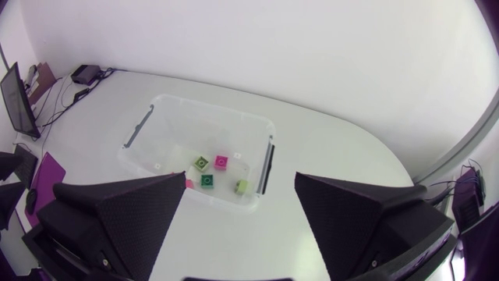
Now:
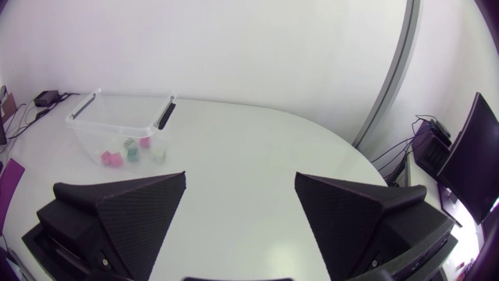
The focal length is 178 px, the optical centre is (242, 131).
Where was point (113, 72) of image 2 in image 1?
[170, 53]
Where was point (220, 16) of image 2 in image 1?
[324, 11]
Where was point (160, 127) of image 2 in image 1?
[262, 194]
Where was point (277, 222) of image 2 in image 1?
hidden
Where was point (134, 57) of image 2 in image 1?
[200, 39]
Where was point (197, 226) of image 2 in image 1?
[273, 267]
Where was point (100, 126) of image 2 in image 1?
hidden
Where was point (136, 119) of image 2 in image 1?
[211, 138]
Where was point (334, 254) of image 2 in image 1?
on the gripper
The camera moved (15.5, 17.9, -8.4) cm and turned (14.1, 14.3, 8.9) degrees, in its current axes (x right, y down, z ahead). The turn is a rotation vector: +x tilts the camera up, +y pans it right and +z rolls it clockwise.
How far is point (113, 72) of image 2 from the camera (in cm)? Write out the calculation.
Same point in image 1: (170, 53)
Lens distortion: too large to triangulate
Estimated depth ≈ 65.3 cm
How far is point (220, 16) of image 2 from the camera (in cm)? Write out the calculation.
Same point in image 1: (324, 11)
Lens distortion: too large to triangulate
Estimated depth ≈ 55.6 cm
